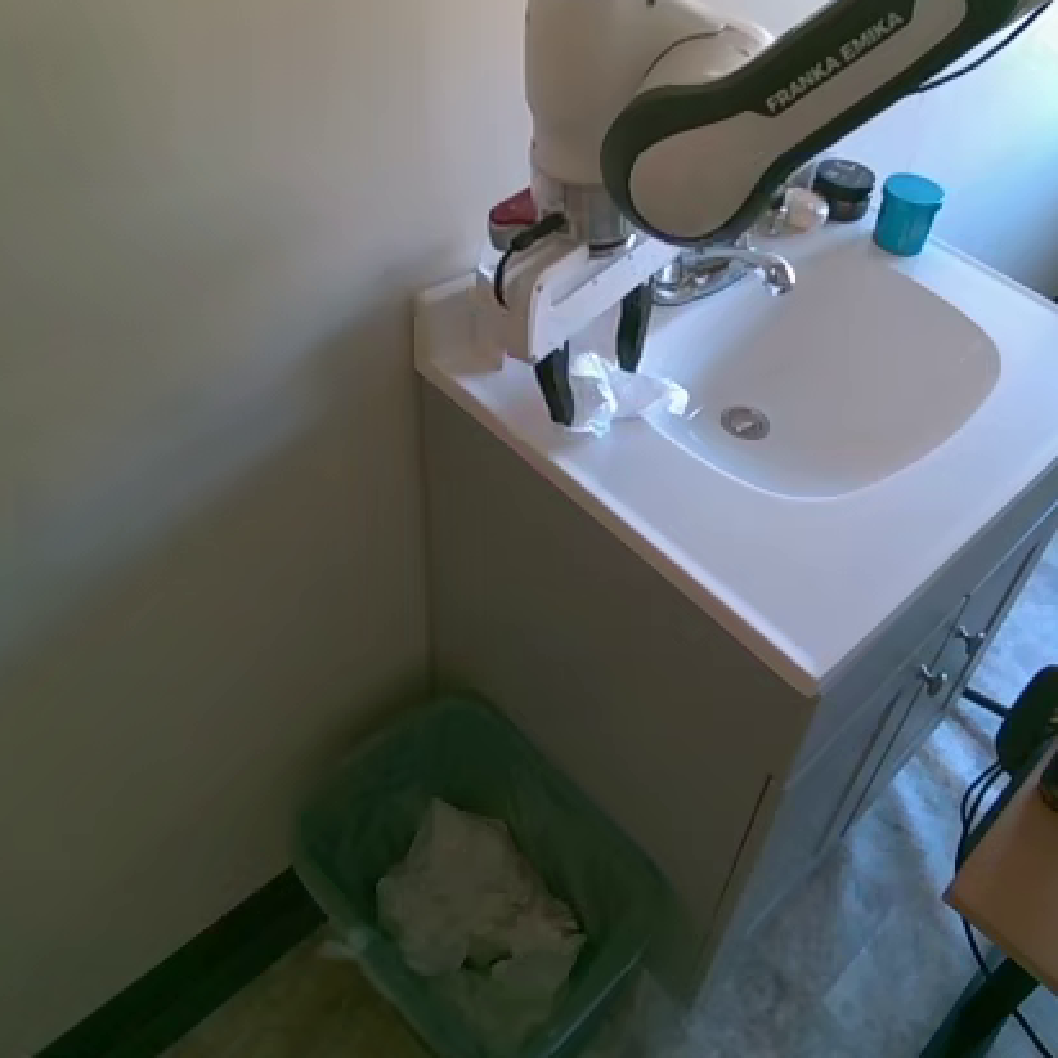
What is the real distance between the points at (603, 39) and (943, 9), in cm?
21.3
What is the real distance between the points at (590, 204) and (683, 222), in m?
0.129
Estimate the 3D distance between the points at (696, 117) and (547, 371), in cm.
29.2
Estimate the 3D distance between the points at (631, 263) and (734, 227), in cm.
20.6
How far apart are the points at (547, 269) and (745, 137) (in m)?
0.199
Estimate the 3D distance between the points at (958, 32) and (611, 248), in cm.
30.1
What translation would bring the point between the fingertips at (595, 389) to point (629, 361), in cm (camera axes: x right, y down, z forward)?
2.8, -2.6, 1.6
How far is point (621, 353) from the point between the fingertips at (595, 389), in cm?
4.2
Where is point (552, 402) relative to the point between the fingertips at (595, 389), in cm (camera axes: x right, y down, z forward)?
-3.3, 1.3, -4.0
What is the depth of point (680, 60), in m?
0.618
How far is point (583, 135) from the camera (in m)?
0.668
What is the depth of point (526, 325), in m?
0.718
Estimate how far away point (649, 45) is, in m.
0.642
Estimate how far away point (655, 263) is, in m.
0.826
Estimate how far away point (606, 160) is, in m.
0.604
